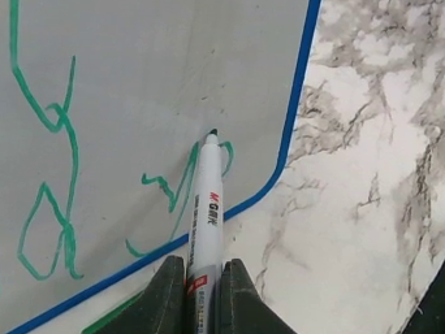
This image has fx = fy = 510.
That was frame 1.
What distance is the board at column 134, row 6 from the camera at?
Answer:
That's 0.143 m.
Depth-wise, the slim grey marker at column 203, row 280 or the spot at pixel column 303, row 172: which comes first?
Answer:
It looks like the slim grey marker at column 203, row 280 is nearer.
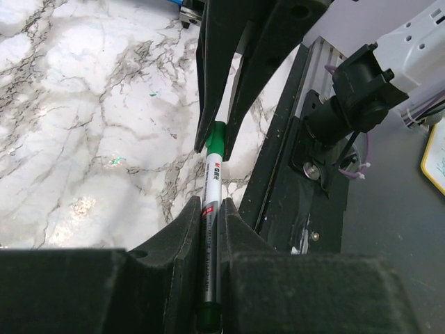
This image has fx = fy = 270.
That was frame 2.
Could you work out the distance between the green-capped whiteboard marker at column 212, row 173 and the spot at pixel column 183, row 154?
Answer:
My estimate is 0.171 m.
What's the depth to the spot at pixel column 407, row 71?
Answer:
Approximately 0.301 m.
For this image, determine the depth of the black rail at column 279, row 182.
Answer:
0.375 m, roughly.
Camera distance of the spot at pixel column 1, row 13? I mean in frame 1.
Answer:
Depth: 0.121 m.
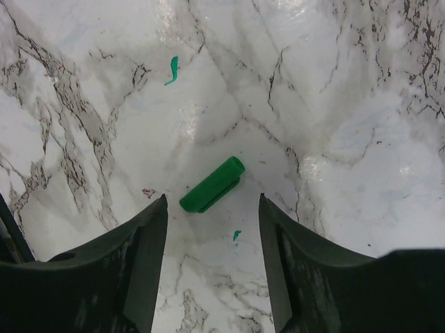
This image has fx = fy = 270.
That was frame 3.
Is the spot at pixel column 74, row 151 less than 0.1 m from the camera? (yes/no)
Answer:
No
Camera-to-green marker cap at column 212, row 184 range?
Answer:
It's 0.156 m away.
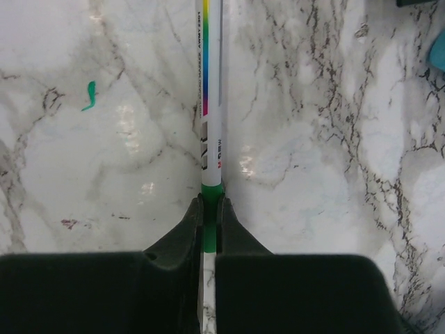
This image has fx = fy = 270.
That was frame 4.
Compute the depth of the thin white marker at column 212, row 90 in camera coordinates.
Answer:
I'd say 0.121 m.
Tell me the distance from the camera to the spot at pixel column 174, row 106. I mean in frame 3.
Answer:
0.147 m or so.
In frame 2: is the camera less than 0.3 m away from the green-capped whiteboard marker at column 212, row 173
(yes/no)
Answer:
Yes
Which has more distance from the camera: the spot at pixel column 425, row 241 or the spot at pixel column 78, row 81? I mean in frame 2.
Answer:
Looks like the spot at pixel column 425, row 241.
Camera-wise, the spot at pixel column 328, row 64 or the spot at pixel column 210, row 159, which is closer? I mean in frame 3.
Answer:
I'd say the spot at pixel column 328, row 64.
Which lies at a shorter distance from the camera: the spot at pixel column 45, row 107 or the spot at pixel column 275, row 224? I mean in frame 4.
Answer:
The nearer one is the spot at pixel column 45, row 107.
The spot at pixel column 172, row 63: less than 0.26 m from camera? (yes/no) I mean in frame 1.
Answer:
Yes
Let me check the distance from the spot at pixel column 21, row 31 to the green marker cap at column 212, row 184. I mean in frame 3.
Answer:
0.130 m
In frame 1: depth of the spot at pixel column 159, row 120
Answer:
Roughly 0.174 m.
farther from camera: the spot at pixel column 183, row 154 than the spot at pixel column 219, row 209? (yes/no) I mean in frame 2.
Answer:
Yes
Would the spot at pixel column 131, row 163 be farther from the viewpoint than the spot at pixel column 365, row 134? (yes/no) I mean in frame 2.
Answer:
No
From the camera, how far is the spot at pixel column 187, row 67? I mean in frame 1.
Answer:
0.168 m or so.
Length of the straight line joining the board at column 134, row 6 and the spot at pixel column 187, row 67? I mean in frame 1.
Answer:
Roughly 0.030 m.
